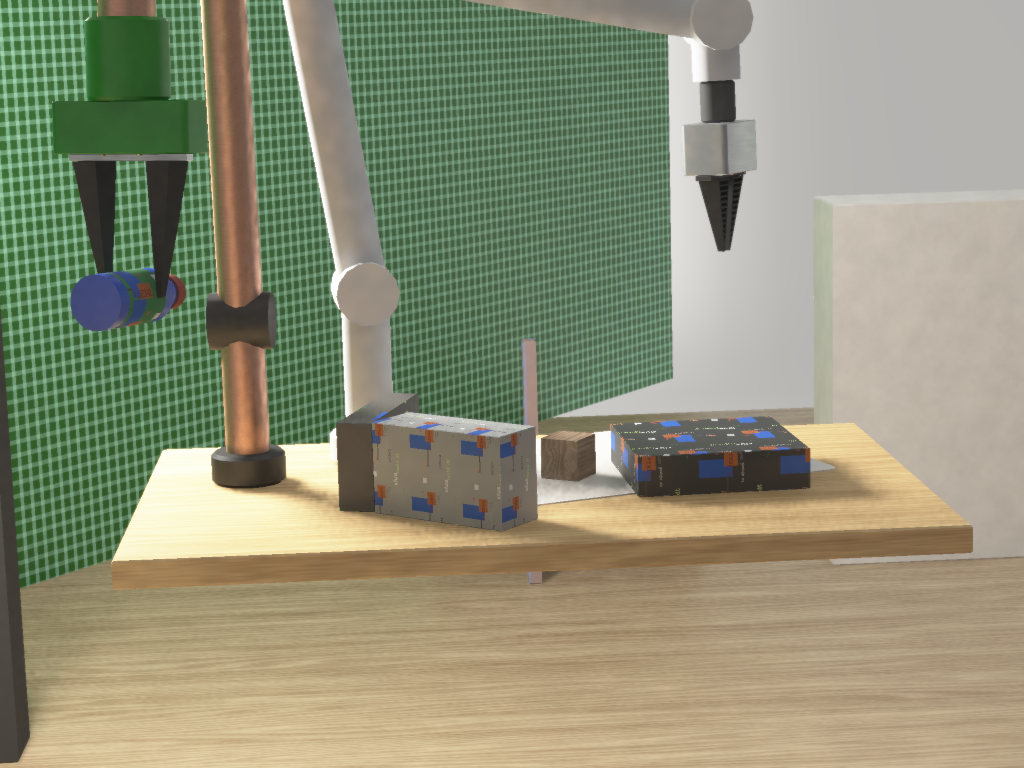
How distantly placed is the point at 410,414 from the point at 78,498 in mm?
3162

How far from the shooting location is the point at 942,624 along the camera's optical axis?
463.3 centimetres

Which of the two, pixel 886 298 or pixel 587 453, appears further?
pixel 886 298

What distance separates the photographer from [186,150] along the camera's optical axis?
5.796 feet

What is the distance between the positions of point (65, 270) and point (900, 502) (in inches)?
130.42

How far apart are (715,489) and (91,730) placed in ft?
7.089

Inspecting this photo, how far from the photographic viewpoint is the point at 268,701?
4244 millimetres

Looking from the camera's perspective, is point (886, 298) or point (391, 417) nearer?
point (391, 417)

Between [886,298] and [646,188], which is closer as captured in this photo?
[886,298]

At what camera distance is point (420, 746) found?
3.965m

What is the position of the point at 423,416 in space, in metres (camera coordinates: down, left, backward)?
(0.034, 0.091, -2.238)

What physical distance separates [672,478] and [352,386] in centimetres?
40.7

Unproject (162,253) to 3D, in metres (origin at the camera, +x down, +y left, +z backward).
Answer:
(-0.108, 0.289, -1.795)

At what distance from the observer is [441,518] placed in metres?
2.182

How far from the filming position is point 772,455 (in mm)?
2270

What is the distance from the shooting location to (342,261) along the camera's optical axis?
2.424 meters

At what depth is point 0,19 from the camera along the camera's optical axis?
493.5 centimetres

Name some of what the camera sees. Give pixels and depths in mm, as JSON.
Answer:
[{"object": "box", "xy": [455, 470], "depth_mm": 2162}]
